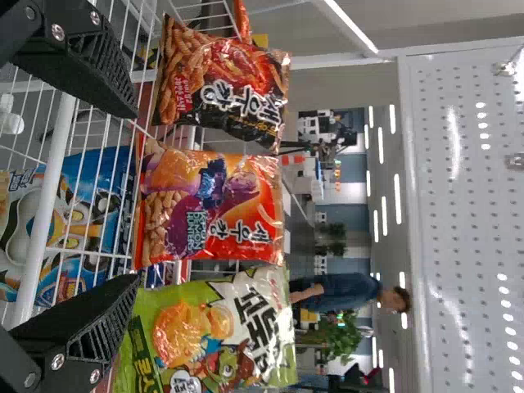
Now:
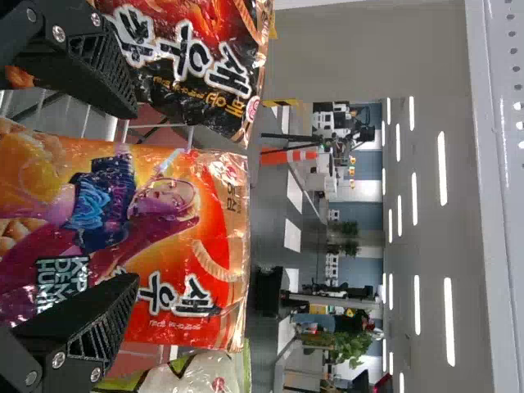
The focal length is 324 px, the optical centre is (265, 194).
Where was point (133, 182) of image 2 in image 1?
[225, 173]
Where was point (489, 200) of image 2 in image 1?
[410, 178]
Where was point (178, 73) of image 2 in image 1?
[243, 113]
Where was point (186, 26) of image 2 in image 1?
[248, 88]
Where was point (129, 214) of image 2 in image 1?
[223, 190]
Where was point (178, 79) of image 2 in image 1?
[242, 115]
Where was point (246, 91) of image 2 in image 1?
[278, 121]
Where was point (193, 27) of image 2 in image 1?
[252, 88]
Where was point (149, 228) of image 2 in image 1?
[233, 197]
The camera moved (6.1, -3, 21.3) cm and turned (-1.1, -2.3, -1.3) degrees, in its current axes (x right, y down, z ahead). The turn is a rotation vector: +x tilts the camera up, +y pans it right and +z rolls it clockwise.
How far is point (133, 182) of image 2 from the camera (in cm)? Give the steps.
Match in image 1: (225, 173)
Lens distortion: small
Without the rotation = (225, 173) rotated by (1.1, 2.3, 1.3) degrees = (239, 166)
Parallax in x = 239 - 133 = 106 px
Pixels from centre = 239 - 265 = -26 px
Depth = (focal length * move right - pixels from centre * move ahead) / parallax = (324 * 6.1 - (-26) * 21.3) / 106 = (1976.4 - (-553.8)) / 106 = 2530.2 / 106 = 23.9 cm
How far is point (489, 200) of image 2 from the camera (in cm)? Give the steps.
Match in image 1: (410, 178)
Lens distortion: small
Without the rotation = (410, 178) rotated by (1.1, 2.3, 1.3) degrees = (426, 175)
Parallax in x = 426 - 489 = -63 px
Pixels from centre = 426 - 265 = 161 px
Depth = (focal length * move right - pixels from centre * move ahead) / parallax = (324 * 6.1 - 161 * 21.3) / (-63) = (1976.4 - 3429.3) / (-63) = -1452.9 / (-63) = 23.1 cm
